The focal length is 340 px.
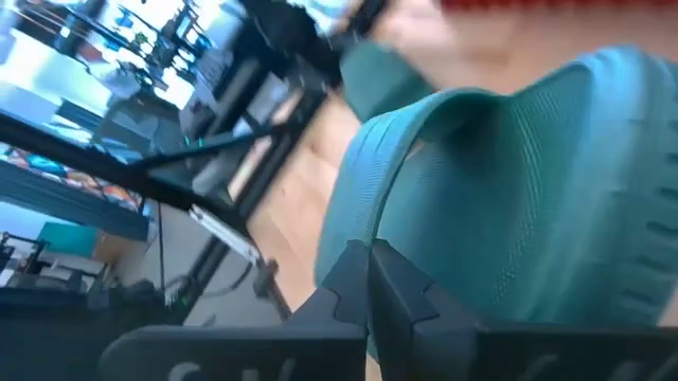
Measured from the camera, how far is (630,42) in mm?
296

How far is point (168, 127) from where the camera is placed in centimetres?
142.9

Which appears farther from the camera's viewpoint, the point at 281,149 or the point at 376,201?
the point at 281,149

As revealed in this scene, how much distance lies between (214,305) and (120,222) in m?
3.990

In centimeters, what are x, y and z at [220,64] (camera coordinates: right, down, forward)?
(-35.3, -39.3, 104.3)

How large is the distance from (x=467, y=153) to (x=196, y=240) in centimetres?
340.9

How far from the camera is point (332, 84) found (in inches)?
25.47

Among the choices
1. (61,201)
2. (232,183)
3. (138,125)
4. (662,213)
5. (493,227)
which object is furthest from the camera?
(61,201)

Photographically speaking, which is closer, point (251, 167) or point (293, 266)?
point (293, 266)

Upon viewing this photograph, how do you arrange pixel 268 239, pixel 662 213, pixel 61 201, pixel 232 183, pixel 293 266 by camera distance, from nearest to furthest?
pixel 662 213 < pixel 293 266 < pixel 268 239 < pixel 232 183 < pixel 61 201

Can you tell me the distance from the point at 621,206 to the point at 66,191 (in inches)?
184.13

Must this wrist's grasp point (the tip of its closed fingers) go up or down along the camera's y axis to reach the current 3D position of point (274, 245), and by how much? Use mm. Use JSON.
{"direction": "down", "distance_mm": 70}

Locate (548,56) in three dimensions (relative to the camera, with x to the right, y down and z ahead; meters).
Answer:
(0.216, -0.140, 0.349)

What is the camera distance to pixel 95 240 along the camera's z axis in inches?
195.89

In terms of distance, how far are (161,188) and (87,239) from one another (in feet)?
18.025

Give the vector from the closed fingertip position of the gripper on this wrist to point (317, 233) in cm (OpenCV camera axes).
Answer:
(-4.0, 4.1, 40.5)

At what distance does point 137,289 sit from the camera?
2.206 ft

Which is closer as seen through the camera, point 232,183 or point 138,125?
point 232,183

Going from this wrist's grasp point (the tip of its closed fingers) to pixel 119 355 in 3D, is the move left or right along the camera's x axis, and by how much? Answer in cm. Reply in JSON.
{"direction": "left", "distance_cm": 3.3}

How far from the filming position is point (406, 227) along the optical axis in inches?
6.38

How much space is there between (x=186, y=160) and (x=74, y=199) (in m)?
4.019

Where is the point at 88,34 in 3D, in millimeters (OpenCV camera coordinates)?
(-2339, -1496, 3213)

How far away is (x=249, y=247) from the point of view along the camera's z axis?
0.618m

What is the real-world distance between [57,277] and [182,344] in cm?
609.6

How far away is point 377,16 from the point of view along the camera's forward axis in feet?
2.128

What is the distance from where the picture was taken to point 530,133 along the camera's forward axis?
0.132m

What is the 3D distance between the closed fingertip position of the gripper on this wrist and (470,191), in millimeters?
67
